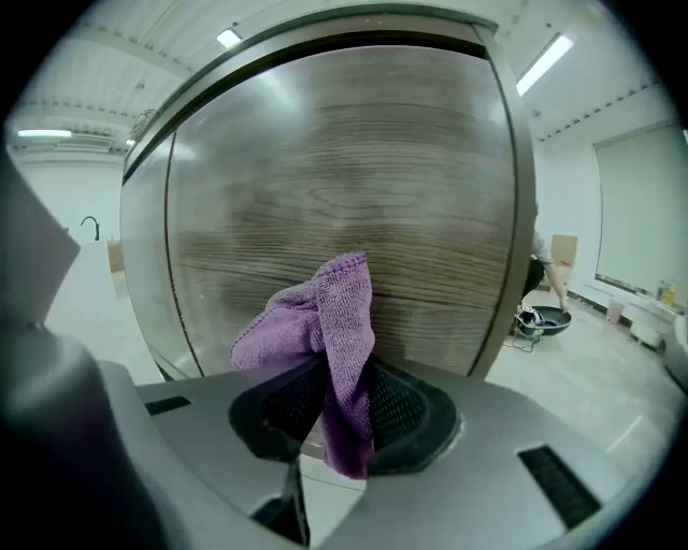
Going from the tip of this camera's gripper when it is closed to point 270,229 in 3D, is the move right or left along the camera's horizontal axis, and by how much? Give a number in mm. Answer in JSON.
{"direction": "left", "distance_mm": 51}

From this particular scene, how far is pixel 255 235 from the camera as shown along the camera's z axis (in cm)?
12.0

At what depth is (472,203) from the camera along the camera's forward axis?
0.272 ft

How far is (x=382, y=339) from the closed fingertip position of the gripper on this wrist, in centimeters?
3.6

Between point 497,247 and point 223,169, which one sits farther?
point 223,169

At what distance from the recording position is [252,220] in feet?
0.39

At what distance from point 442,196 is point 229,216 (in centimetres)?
16.6

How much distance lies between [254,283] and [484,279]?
17.8 cm

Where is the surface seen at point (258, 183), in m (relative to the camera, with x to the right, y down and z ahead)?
(-0.069, -0.071, 0.109)

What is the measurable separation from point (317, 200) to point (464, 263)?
10.6cm

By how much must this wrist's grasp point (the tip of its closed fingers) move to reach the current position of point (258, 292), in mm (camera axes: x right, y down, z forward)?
(-69, -36, 26)

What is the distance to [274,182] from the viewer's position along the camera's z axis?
0.11 metres

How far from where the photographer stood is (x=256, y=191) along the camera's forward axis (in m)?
0.11

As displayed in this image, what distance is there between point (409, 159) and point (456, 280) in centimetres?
8.4

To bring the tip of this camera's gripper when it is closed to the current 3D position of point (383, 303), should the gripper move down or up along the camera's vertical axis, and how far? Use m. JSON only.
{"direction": "up", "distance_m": 0.032}

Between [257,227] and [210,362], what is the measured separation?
235 millimetres

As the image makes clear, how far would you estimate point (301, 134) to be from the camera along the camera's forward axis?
94 millimetres

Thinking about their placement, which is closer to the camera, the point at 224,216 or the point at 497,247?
the point at 497,247

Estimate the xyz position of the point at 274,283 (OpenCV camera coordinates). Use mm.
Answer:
(-58, 8, 126)

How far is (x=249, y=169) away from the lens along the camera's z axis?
0.11 metres

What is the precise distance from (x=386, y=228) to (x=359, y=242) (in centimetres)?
1.9

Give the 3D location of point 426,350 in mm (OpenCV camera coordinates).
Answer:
(62, 60, 112)

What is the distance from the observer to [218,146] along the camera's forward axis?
0.356 ft

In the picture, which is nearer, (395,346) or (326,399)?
(326,399)

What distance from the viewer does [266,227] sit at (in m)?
0.12
